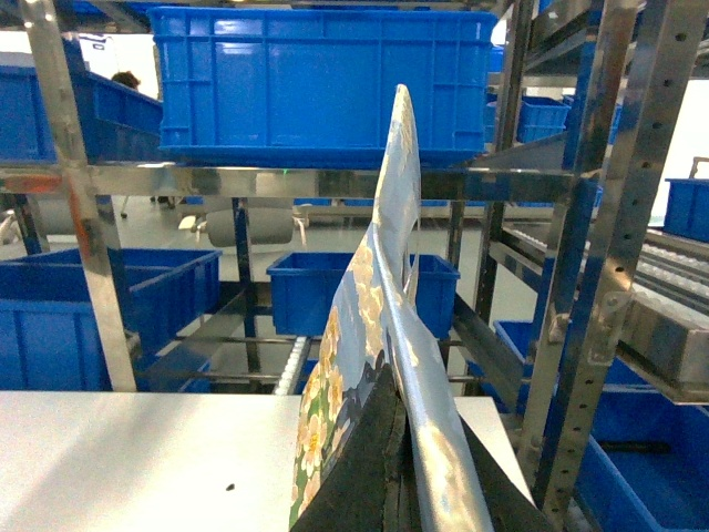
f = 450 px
Operator: Where along the depth axis is the spot at pixel x=37, y=113, counting from the camera? Roughly is fine.
Robot: About 80 cm
Operator: I want to know how far the spot at pixel x=277, y=124 is from the spot at pixel x=404, y=463. Roughly is fine.
Robot: About 53 cm
Operator: Which sits closer to the camera, the spot at pixel x=199, y=431 or the spot at pixel x=494, y=249, in this frame?
Robot: The spot at pixel x=199, y=431
